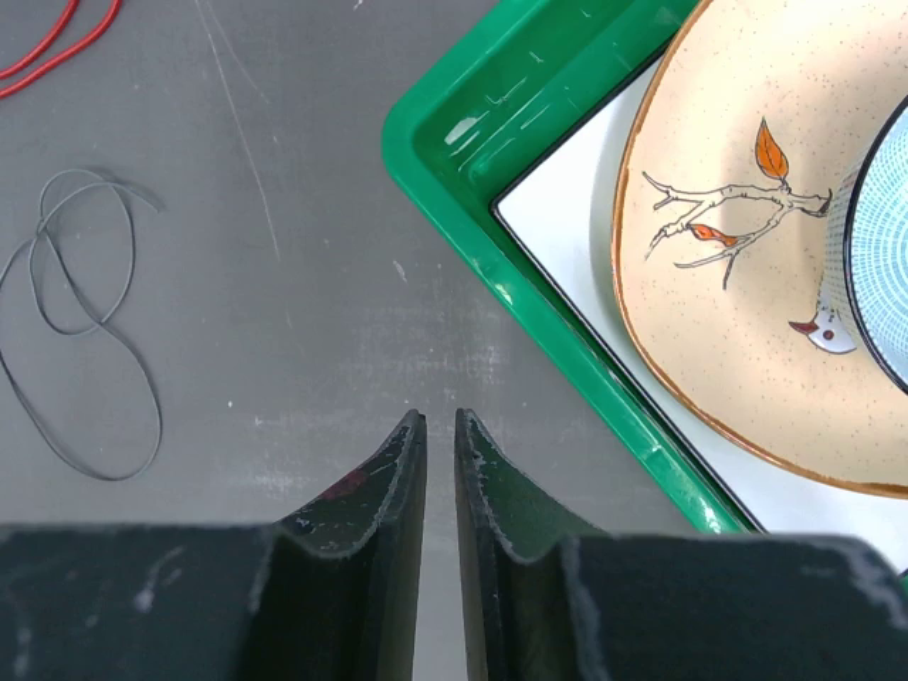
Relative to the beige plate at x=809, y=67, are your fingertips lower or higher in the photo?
The fingertips are lower in the photo.

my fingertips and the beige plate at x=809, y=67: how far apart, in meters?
The gap is 0.181 m.

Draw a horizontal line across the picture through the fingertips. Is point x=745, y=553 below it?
Yes.

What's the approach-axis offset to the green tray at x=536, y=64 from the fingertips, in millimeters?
The green tray at x=536, y=64: 143 mm.

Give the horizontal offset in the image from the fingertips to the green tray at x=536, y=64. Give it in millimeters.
Just about 37 mm to the right.

